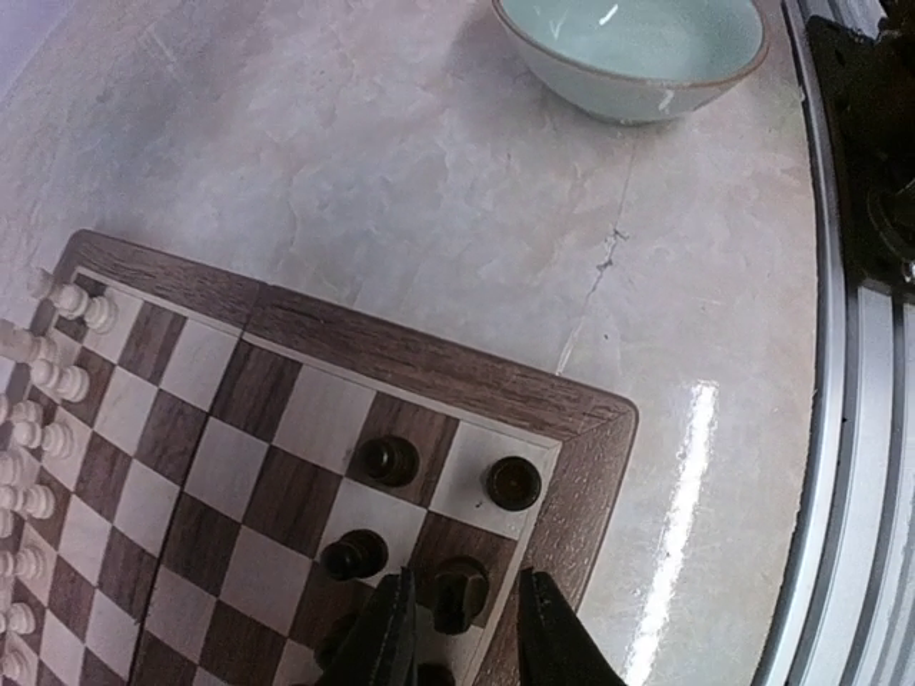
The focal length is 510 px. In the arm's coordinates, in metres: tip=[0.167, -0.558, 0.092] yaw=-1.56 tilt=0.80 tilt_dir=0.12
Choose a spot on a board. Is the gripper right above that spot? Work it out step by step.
Board: at (429, 343)
Spot straight below the gripper: (484, 565)
Error right in the image: about -0.016 m
Error up in the image: about 0.072 m
Image right, in the arm's axes = (cos(yaw), sin(yaw)) = (cos(-1.56), sin(-1.56)) = (0.011, -1.000)
Image up, in the arm's axes = (-sin(yaw), cos(yaw)) = (1.000, 0.011)
Move = error right * image right + error up * image up = -0.016 * (0.011, -1.000) + 0.072 * (1.000, 0.011) = (0.072, 0.017) m
New position = tip + move = (0.167, -0.558) + (0.072, 0.017) = (0.239, -0.541) m
Length of the move = sqrt(0.072^2 + 0.017^2) = 0.074 m
Lined up (within 0.02 m)? 0.074 >= 0.02, so no
